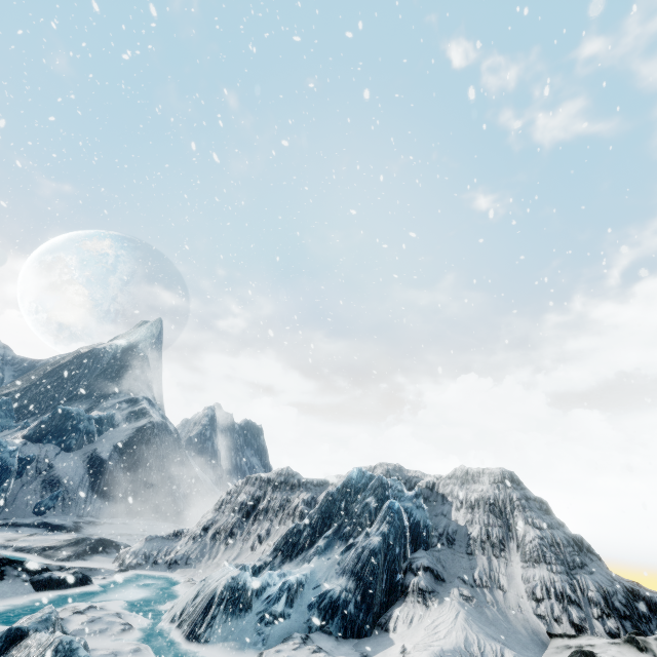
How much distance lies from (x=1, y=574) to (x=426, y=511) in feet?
51.3

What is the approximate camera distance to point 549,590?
10.3 metres

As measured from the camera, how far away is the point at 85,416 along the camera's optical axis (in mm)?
37656

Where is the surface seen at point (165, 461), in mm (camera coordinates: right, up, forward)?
(-18899, -15441, 38156)

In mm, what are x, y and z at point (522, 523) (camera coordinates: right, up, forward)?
(7474, -7513, 12688)

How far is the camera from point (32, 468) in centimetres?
3014

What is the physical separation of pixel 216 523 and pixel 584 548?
17.2m

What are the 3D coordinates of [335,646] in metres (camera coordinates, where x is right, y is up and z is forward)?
(0.18, -8.70, 8.99)

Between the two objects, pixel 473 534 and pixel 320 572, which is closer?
pixel 320 572

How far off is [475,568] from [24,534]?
25.8 metres

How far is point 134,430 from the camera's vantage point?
130 feet

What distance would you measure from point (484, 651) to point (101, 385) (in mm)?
58766

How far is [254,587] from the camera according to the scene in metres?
10.4

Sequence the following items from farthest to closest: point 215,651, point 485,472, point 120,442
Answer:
point 120,442, point 485,472, point 215,651

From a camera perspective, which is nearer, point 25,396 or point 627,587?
point 627,587

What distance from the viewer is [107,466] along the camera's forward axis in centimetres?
3378

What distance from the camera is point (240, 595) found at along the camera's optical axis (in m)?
9.67

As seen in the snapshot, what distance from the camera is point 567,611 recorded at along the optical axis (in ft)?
32.1

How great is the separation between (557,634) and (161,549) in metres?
16.7

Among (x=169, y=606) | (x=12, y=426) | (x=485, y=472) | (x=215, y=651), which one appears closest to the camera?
(x=215, y=651)

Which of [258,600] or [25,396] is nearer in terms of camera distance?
[258,600]

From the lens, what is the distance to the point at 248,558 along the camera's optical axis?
15828 millimetres

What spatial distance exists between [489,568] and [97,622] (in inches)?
484
